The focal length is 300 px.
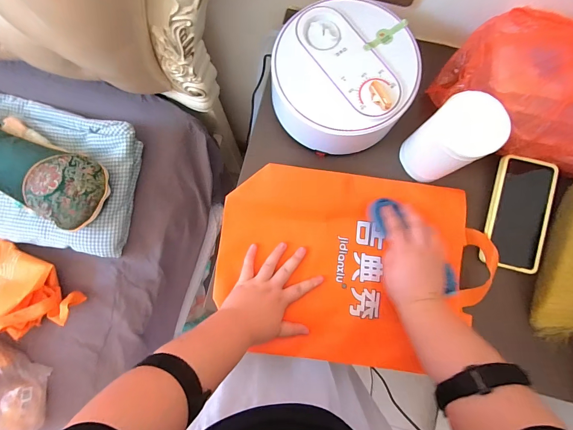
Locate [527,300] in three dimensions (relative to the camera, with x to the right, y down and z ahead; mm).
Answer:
(362, 129, 457)

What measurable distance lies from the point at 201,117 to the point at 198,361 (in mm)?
619

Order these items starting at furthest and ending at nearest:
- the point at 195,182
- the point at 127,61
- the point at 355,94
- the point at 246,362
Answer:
1. the point at 195,182
2. the point at 246,362
3. the point at 127,61
4. the point at 355,94

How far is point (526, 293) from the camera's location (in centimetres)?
45.9

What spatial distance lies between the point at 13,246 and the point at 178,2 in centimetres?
62.4

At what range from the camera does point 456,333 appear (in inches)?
14.02

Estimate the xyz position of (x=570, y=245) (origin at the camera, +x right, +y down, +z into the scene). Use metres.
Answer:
(0.395, 0.043, 0.427)

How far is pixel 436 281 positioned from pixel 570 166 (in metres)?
0.271

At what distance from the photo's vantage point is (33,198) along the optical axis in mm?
552

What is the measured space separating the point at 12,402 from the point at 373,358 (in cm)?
67.9

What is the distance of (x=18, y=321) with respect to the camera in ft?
1.939

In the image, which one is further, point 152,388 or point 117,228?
point 117,228

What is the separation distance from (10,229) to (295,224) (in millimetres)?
640

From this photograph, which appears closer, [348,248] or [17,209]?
[348,248]

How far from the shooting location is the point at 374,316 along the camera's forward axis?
0.446m

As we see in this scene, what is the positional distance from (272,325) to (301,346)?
0.056 metres

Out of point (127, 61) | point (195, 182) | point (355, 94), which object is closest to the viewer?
point (355, 94)

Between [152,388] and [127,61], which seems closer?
[152,388]

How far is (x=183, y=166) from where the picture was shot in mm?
700

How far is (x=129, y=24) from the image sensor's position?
1.510 ft

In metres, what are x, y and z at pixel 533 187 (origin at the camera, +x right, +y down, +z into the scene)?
(0.388, -0.044, 0.481)

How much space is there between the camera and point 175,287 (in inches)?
29.90

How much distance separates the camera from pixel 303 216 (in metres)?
0.467
